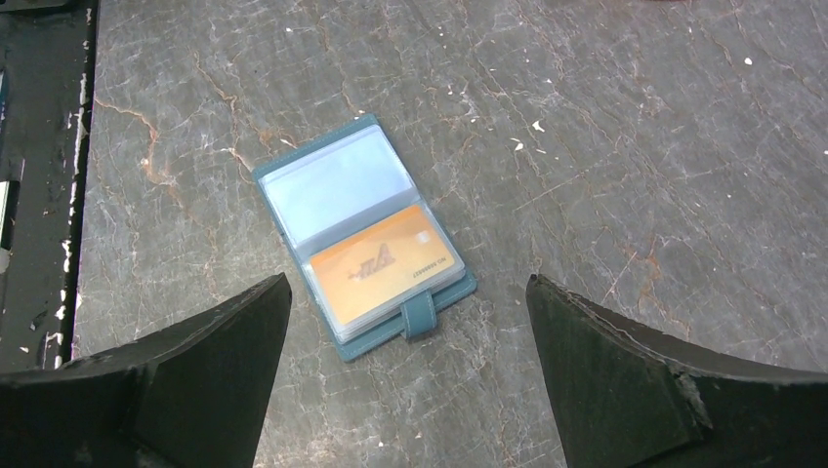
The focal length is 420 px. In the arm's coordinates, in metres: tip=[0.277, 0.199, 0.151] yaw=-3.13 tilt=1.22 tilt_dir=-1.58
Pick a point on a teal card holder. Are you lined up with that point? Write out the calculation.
Teal card holder: at (409, 322)
Going straight down, the gripper lands at: (398, 328)
Gap right in the image ≈ 0.007 m
Gap up in the image ≈ 0.003 m
Image right, in the arm's axes = (cos(yaw), sin(yaw)) = (cos(-3.13), sin(-3.13)) = (-1.000, -0.012)
Image up, in the arm's axes = (-sin(yaw), cos(yaw)) = (0.012, -1.000)
Move = gap right × image right + gap up × image up = 0.007 × (-1.000, -0.012) + 0.003 × (0.012, -1.000) = (-0.007, -0.003) m
Goal = tip + move = (0.277, 0.199) + (-0.007, -0.003) = (0.270, 0.196) m
Distance to move = √((-0.007)² + (-0.003)²) = 0.008 m
Lined up (within 0.02 m)? 0.008 < 0.02, so yes
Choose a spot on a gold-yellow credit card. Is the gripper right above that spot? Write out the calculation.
Gold-yellow credit card: at (394, 253)
Going straight down, the gripper lands at: (398, 328)
Gap right in the image ≈ -0.002 m
Gap up in the image ≈ 0.048 m
Image right, in the arm's axes = (cos(yaw), sin(yaw)) = (cos(-3.13), sin(-3.13)) = (-1.000, -0.012)
Image up, in the arm's axes = (-sin(yaw), cos(yaw)) = (0.012, -1.000)
Move = gap right × image right + gap up × image up = -0.002 × (-1.000, -0.012) + 0.048 × (0.012, -1.000) = (0.003, -0.048) m
Goal = tip + move = (0.277, 0.199) + (0.003, -0.048) = (0.280, 0.151) m
Distance to move = √(0.003² + (-0.048)²) = 0.048 m
Lined up (within 0.02 m)? 0.048 ≥ 0.02, so no
